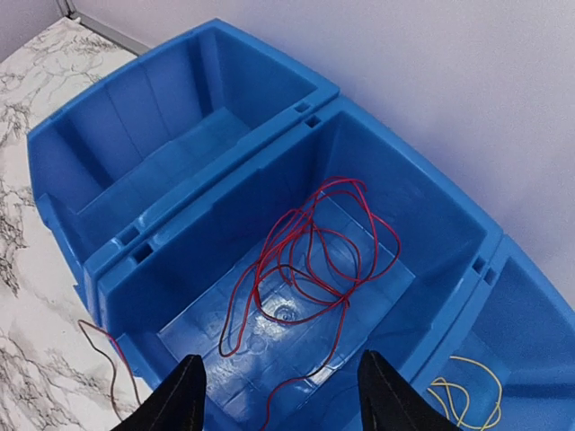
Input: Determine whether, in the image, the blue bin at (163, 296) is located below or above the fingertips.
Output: above
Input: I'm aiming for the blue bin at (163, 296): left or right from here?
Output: left
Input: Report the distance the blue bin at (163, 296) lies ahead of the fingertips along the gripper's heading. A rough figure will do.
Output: ~9 cm
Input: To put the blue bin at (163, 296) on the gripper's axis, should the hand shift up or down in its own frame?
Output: down
